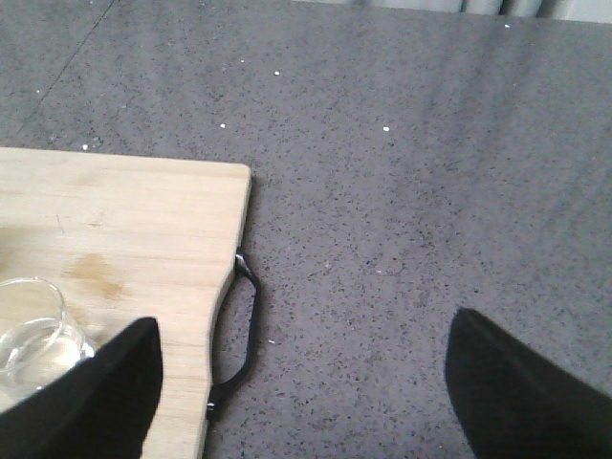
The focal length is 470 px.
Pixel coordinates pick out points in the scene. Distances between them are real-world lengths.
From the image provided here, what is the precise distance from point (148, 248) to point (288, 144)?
0.533ft

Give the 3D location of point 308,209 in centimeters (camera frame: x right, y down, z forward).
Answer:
(-0.1, -0.8, 37.4)

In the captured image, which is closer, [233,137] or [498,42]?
[233,137]

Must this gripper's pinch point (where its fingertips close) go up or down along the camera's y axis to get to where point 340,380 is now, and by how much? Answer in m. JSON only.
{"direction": "down", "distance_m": 0.066}

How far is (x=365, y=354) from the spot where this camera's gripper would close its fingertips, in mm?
192

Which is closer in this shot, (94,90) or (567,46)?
(94,90)

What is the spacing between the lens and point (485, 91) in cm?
49.0

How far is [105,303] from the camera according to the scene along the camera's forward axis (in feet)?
0.961

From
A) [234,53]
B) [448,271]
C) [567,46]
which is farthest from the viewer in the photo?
[567,46]

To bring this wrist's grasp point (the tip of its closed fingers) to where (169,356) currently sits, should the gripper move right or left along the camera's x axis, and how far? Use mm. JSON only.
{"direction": "left", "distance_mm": 82}

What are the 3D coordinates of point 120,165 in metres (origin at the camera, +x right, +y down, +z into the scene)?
(-0.149, -0.042, 0.371)

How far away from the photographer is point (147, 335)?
0.331 feet

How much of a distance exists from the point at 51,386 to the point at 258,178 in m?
0.319

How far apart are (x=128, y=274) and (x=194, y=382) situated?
8.9 centimetres

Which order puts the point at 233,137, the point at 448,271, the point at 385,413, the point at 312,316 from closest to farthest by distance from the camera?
the point at 385,413, the point at 312,316, the point at 448,271, the point at 233,137

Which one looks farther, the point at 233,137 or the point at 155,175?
the point at 233,137

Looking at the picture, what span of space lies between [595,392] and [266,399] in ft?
0.739

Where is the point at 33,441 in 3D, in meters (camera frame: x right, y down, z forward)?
(-0.038, 0.031, 0.065)

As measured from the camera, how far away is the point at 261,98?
46.5 centimetres

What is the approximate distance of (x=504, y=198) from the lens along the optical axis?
0.391 metres

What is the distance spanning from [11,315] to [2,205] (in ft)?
0.322

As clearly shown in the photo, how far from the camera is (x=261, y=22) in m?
0.561

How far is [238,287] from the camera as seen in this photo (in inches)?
12.80

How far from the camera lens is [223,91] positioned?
47.1cm

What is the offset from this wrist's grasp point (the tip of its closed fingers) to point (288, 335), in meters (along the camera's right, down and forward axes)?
(-0.015, 0.043, 0.187)

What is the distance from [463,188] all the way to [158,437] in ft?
0.959

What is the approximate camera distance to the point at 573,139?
44.4 centimetres
